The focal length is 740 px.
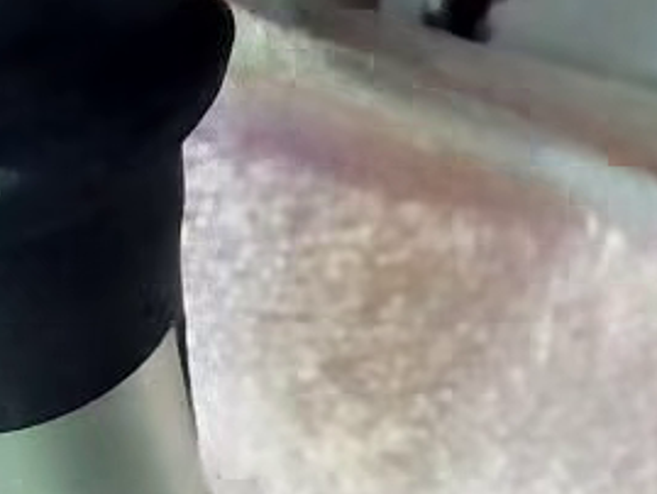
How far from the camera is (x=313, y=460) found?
15.9 cm

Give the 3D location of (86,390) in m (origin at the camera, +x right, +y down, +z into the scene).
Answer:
(-0.023, 0.013, 0.070)

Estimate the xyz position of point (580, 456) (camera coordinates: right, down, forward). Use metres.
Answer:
(0.053, 0.043, 0.168)

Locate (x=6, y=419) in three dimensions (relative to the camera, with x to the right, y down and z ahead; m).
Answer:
(-0.029, 0.015, 0.067)

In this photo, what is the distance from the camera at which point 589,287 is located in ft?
0.529

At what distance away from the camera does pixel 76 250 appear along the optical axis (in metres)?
0.061

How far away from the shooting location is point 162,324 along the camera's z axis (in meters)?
0.073

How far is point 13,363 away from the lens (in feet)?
0.212

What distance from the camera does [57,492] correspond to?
7.4 centimetres

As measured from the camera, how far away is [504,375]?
6.42 inches

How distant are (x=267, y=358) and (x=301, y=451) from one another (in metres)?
0.021

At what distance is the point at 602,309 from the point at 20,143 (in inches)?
5.35

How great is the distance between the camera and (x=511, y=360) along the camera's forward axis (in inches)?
6.41

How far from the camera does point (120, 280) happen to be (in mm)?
65

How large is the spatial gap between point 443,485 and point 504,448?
1.5 cm
